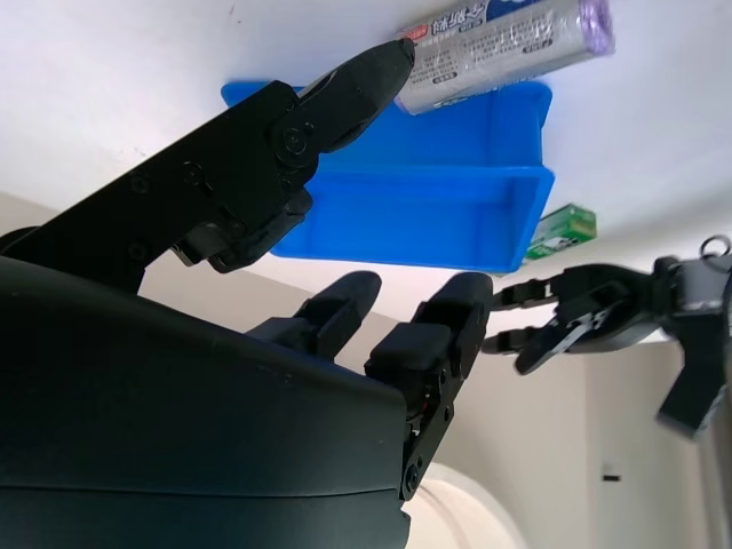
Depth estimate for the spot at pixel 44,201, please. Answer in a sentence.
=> From the viewpoint of this photo, the spot at pixel 44,201 is 22.4 inches away.
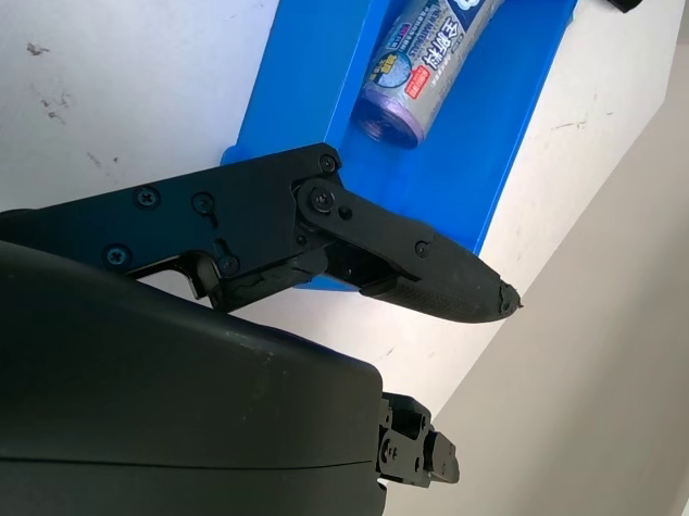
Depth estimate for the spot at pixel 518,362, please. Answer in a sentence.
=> From the viewpoint of this photo, the spot at pixel 518,362 is 23.3 inches away.
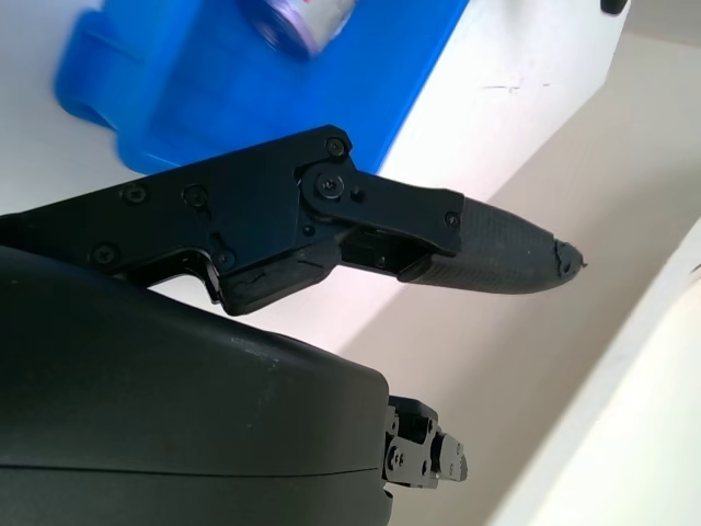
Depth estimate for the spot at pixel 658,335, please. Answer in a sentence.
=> From the viewpoint of this photo, the spot at pixel 658,335 is 21.8 inches away.
